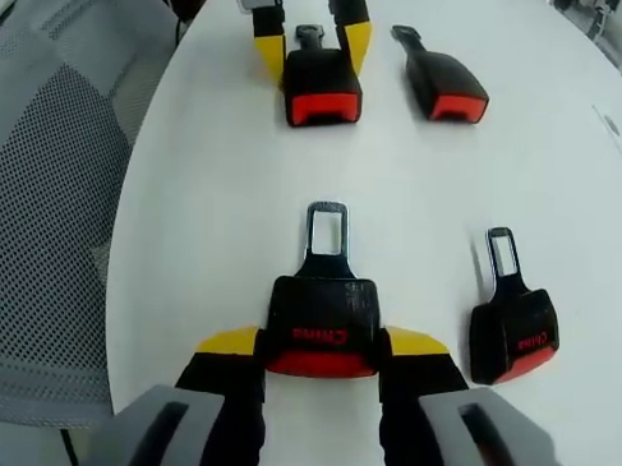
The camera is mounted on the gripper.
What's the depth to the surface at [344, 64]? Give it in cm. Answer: 17 cm
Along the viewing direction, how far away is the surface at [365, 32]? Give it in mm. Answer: 160 mm
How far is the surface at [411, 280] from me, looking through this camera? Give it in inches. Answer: 5 in
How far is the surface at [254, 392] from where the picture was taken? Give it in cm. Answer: 7 cm
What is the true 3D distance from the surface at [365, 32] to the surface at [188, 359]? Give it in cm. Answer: 25 cm
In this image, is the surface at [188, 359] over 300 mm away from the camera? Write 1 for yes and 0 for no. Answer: 0
